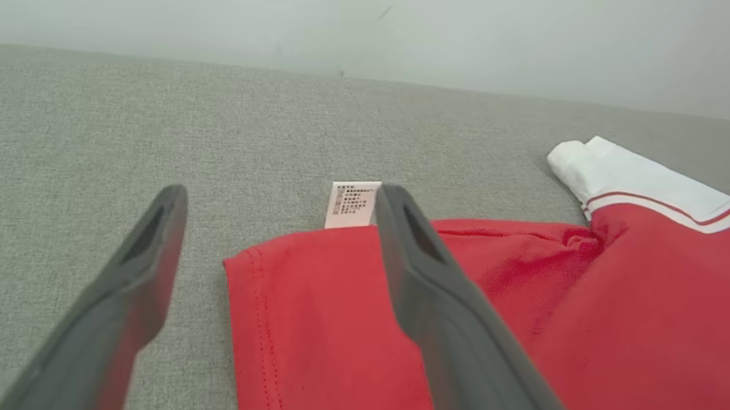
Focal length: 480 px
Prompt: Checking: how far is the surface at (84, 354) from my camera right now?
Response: 2.4 inches

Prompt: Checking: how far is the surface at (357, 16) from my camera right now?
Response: 21.2 inches

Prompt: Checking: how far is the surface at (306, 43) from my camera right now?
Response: 21.4 inches

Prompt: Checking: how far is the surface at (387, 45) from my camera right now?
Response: 22.9 inches

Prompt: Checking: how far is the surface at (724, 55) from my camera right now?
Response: 30.0 inches

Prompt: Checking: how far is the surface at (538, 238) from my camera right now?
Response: 11.4 inches

